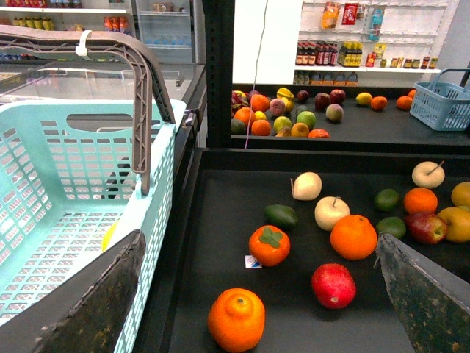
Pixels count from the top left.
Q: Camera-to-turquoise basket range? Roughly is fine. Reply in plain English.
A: The estimated depth of the turquoise basket from the camera is 51 cm.
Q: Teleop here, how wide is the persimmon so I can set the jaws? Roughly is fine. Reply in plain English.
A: To grasp the persimmon, the gripper must open about 8 cm.
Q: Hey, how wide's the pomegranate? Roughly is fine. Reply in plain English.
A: Measured across, the pomegranate comes to 7 cm.
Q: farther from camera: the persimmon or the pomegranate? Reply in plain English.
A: Between the persimmon and the pomegranate, the more distant from the lens is the persimmon.
